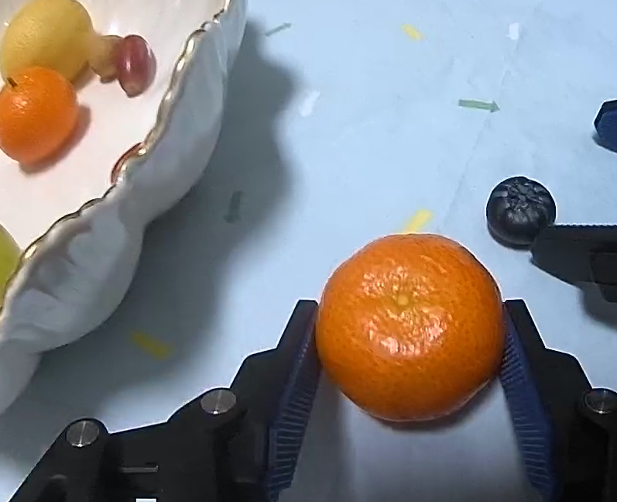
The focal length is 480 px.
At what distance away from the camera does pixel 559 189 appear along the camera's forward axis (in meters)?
0.136

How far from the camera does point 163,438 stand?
2.95 inches

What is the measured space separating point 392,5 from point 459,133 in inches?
3.93

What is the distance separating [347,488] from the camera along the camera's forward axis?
0.362 feet

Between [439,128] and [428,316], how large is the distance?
92 mm

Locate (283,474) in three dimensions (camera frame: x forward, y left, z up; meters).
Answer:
(0.081, 0.006, -0.041)

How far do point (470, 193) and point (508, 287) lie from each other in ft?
0.117

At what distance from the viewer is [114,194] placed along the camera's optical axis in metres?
0.102

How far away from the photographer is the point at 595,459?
2.48 inches

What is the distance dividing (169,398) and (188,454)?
6.9cm

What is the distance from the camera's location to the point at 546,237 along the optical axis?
11.2cm

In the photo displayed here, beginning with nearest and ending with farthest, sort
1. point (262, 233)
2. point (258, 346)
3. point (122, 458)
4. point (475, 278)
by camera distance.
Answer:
point (122, 458)
point (475, 278)
point (258, 346)
point (262, 233)

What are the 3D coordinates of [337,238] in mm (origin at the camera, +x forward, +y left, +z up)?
(151, -9, 4)

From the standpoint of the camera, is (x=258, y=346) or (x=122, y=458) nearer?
(x=122, y=458)

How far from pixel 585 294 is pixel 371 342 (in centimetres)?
6.7

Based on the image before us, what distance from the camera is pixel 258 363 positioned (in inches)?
3.86

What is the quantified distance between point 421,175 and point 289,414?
97 millimetres

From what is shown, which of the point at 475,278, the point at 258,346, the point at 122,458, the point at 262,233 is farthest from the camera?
the point at 262,233

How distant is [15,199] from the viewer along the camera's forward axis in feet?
0.660

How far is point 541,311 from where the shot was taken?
4.68 inches

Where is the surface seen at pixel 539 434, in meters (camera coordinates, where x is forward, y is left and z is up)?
(0.074, -0.040, -0.035)

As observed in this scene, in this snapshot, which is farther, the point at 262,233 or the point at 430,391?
the point at 262,233

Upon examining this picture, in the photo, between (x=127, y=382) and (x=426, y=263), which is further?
(x=127, y=382)
